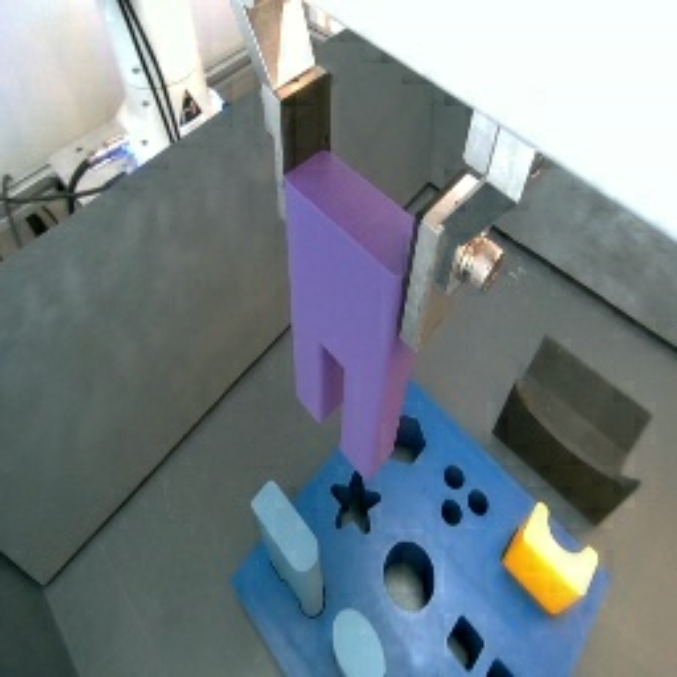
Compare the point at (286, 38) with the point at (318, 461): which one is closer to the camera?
point at (286, 38)

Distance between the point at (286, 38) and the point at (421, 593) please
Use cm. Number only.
36.5

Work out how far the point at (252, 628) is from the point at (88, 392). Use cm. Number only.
23.6

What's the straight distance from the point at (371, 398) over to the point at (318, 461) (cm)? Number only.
30.0

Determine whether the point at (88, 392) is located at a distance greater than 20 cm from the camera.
yes

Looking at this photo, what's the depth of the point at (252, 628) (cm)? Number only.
37.8

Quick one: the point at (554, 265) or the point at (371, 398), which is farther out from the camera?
point at (554, 265)

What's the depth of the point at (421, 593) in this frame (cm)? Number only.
38.1

